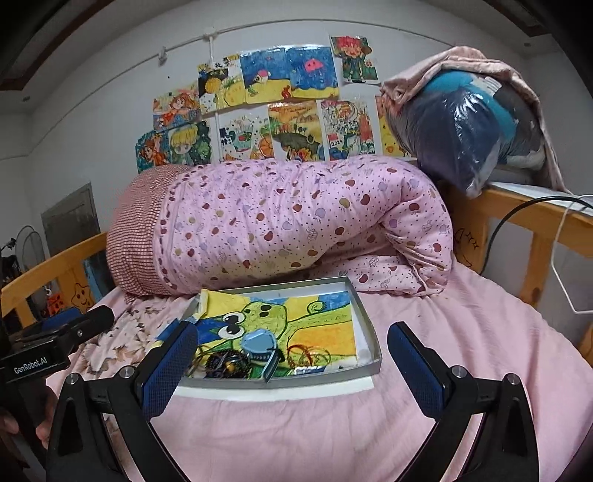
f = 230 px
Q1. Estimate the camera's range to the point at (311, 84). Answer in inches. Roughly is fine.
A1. Approx. 37 inches

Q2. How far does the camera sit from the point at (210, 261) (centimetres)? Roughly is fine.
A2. Approx. 47 centimetres

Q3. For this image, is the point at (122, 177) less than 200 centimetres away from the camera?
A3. Yes

